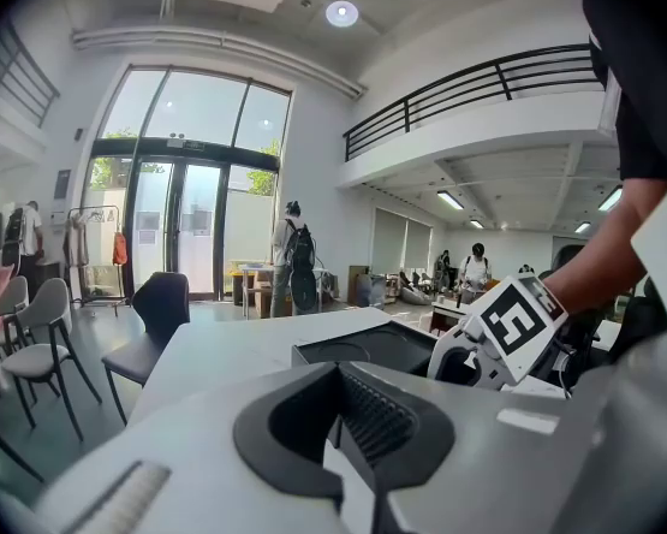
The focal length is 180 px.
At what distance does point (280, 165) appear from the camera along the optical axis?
3.26 m

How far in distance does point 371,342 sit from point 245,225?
11.502 ft

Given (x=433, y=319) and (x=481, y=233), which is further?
(x=481, y=233)

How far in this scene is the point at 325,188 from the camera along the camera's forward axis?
372.4cm

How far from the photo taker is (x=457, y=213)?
4773mm

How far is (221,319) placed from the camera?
2.36 m

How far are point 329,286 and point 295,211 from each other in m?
2.05

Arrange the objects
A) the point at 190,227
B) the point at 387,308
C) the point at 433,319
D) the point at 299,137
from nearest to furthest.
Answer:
the point at 433,319 → the point at 190,227 → the point at 299,137 → the point at 387,308

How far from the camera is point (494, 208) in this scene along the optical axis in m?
3.73

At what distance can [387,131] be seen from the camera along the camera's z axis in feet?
9.32

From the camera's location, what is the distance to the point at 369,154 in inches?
116.81

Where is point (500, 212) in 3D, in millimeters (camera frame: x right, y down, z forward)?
(4520, -1542, 3801)

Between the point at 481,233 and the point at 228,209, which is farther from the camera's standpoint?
the point at 481,233

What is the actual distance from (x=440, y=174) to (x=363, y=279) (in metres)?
2.71

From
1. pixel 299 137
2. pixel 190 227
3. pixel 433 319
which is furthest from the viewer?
pixel 299 137

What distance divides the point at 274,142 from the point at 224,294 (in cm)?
314.8

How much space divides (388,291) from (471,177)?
3.50 m

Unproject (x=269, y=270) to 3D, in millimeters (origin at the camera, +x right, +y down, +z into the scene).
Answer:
(-852, 37, 2365)

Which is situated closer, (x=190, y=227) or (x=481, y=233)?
(x=190, y=227)

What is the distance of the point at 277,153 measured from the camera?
10.801ft

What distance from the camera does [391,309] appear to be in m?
4.11

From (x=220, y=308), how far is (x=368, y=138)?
4.23 metres

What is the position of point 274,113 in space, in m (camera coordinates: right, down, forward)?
(-1.247, -3.238, 3.119)
